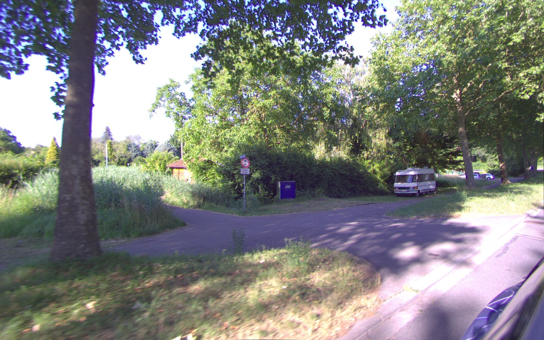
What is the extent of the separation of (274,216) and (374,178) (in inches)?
690

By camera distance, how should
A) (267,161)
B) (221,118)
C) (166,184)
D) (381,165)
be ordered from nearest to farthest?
(267,161)
(166,184)
(221,118)
(381,165)

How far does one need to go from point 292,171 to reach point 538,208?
42.1ft

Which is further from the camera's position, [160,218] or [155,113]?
[155,113]

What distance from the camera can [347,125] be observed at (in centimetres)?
2612

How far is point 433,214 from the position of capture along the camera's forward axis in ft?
34.6

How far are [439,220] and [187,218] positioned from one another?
10822mm

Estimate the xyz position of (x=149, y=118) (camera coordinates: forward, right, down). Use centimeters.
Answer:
(2334, -988, -387)

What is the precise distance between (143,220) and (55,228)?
292 cm

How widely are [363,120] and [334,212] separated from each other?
18898 millimetres

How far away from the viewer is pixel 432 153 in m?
34.8

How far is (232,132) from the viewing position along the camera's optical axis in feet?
67.4

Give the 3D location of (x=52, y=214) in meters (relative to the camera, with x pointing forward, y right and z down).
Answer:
(11.46, -8.78, 1.88)

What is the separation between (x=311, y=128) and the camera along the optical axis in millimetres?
25451

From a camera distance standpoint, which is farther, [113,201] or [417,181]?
[417,181]

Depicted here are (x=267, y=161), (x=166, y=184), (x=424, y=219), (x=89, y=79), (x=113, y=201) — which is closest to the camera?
(x=89, y=79)

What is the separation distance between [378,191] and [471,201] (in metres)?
17.3

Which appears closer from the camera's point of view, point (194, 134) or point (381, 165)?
point (194, 134)

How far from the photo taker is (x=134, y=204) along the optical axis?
11824mm

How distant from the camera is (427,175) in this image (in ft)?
89.5

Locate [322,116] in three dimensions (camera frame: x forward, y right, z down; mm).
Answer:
(28726, 5503, -4911)

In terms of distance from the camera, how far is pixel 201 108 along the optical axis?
20.0 m

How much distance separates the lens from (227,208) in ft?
56.1
